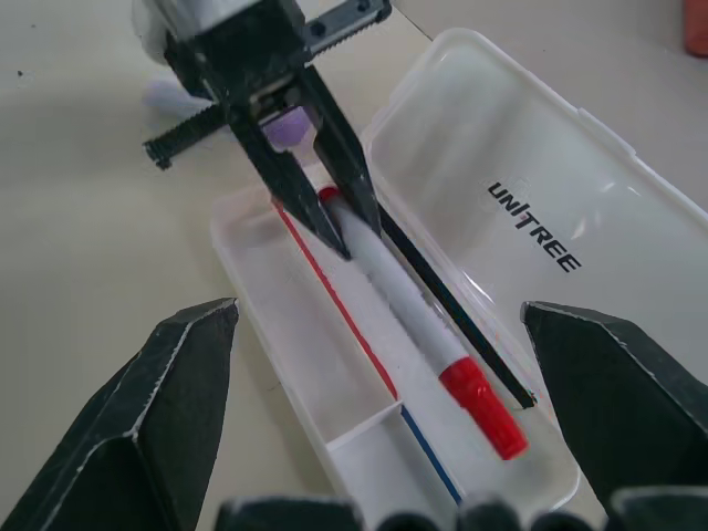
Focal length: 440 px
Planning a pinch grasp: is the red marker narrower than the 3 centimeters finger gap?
Yes

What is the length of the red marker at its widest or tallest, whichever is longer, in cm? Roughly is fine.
About 12 centimeters

